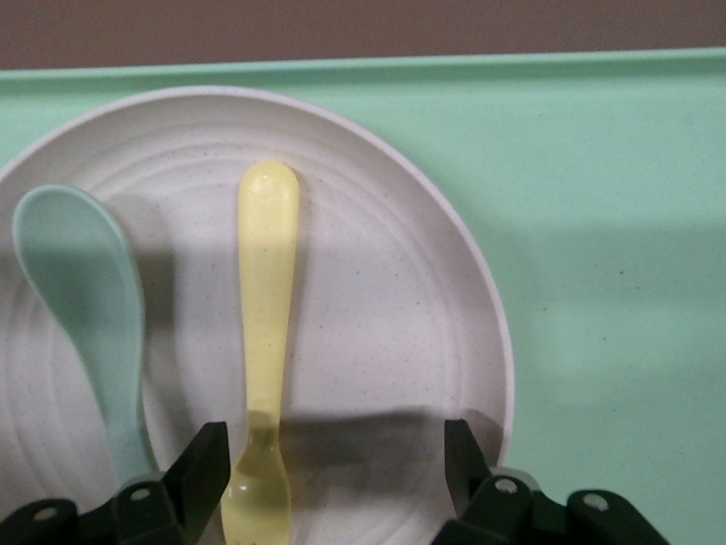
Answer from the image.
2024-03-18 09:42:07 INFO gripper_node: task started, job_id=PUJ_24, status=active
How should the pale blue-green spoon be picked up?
Grip it gently by its narrow handle and lift it straight up so that it does not scrape the surface beneath.
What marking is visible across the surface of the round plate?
Small dark speckles and faint concentric rings
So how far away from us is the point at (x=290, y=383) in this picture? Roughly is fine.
17 centimeters
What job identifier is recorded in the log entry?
The recorded job identifier is PUJ_24.
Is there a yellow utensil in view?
Yes, there is.
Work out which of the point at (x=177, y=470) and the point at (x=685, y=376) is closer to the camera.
the point at (x=177, y=470)
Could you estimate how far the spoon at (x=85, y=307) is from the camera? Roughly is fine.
15 centimeters
